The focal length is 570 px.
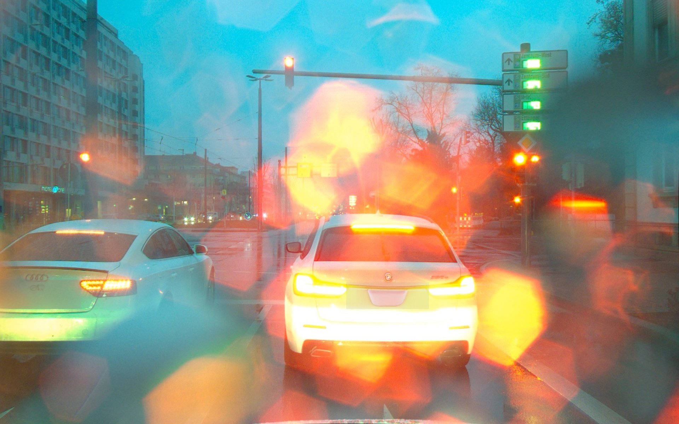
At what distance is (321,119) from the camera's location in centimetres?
6883

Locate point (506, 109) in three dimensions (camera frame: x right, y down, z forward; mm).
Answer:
(4651, -2709, 16395)

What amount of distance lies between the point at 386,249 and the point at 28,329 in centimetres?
314

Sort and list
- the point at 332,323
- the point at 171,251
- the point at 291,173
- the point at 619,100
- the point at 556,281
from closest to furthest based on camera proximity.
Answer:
1. the point at 332,323
2. the point at 171,251
3. the point at 556,281
4. the point at 619,100
5. the point at 291,173

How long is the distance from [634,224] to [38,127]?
75.3 m

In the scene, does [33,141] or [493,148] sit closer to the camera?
[493,148]

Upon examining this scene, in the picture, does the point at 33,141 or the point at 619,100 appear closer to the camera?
the point at 619,100

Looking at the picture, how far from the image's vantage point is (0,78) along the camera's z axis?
66.2 m

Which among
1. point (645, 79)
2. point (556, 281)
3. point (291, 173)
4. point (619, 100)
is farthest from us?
point (291, 173)

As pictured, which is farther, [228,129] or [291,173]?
[291,173]

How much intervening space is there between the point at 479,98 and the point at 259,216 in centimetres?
3018

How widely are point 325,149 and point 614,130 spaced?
5457cm

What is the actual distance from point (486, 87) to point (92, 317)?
13.7 meters

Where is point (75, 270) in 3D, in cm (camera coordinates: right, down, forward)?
(-237, 52, 502)

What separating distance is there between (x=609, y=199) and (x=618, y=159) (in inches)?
42.3

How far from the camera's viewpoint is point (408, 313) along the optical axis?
484cm

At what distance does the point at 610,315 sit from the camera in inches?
335

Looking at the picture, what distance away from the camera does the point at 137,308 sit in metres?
5.19

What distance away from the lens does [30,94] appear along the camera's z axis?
72168 mm

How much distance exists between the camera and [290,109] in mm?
68384

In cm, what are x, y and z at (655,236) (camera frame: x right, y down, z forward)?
(931, 81, 1713)

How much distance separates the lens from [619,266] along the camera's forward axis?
15483mm

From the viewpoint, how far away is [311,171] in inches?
2720
